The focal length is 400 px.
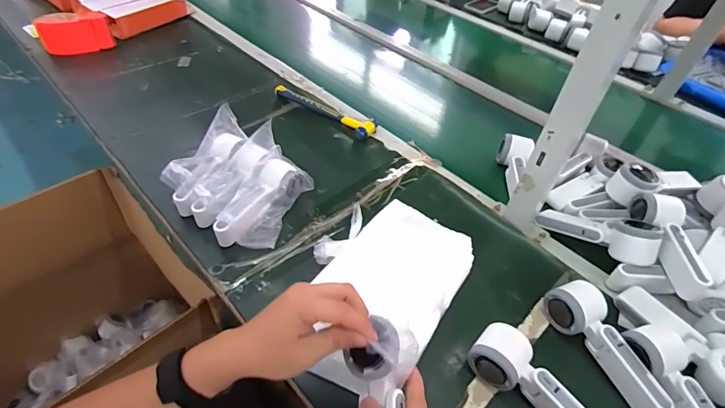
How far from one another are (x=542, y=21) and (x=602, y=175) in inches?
28.77

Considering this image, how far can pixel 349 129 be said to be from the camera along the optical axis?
799mm

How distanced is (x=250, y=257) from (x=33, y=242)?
543 millimetres

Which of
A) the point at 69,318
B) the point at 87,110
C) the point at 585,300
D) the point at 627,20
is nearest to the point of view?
the point at 627,20

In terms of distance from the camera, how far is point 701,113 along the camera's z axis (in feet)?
3.211

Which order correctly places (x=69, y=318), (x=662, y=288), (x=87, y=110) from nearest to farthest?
(x=662, y=288), (x=87, y=110), (x=69, y=318)

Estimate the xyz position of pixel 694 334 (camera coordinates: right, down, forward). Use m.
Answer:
(0.416, 0.164, 0.503)

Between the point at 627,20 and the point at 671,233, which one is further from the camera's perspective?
the point at 671,233

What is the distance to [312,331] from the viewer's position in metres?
0.347

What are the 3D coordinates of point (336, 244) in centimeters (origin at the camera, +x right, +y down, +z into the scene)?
(-3.4, 5.4, 52.7)

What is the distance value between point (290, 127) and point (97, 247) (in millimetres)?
548

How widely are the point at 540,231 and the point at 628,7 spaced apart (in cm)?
34.2

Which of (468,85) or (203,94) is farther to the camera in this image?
(468,85)

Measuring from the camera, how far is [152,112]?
805mm

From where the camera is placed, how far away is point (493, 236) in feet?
2.054

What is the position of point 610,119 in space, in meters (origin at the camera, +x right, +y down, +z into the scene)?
(0.665, -0.227, 1.076)

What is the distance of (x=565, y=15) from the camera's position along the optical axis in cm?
119.5

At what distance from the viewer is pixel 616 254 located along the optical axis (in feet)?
1.876

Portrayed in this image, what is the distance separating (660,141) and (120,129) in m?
1.502

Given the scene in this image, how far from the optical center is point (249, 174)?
24.40 inches

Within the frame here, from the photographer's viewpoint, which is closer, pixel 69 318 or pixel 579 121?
pixel 579 121

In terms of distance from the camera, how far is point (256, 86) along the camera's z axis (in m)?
0.891

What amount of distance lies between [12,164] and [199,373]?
6.372ft
